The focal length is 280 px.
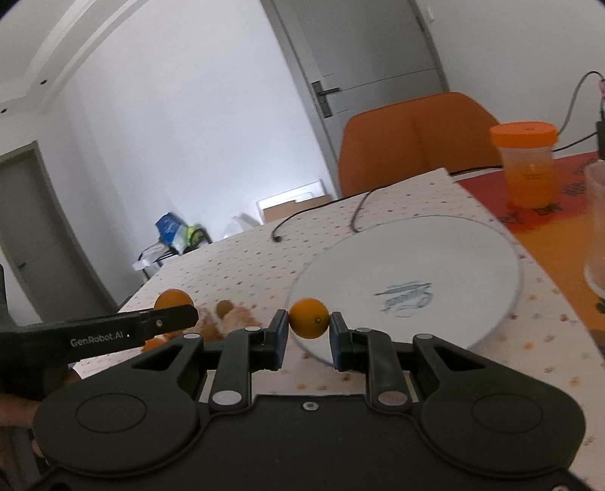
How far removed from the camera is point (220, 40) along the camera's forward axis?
136.4 centimetres

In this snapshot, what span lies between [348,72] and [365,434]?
1.739m

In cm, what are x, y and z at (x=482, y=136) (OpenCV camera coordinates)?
(43.2, -28.5, 57.5)

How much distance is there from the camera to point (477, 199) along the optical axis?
1.227 ft

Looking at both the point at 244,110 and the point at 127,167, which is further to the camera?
the point at 127,167

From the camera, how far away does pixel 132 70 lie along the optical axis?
146.6 centimetres

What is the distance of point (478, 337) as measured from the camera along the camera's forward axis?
5.68 inches

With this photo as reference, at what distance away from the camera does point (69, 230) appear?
2.006 m

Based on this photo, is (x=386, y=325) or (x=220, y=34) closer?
(x=386, y=325)

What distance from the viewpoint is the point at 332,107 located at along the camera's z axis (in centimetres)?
151.4

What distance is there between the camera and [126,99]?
1.574 metres

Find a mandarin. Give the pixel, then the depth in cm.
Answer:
(309, 318), 12.7 cm

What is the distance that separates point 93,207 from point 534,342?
9.507ft

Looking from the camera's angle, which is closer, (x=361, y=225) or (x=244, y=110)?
(x=361, y=225)

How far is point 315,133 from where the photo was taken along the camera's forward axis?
159.9 cm

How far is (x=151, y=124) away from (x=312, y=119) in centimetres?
117.8

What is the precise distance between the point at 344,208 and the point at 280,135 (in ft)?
4.298

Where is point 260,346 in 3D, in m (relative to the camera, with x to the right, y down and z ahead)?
(-0.018, 0.034, 0.094)
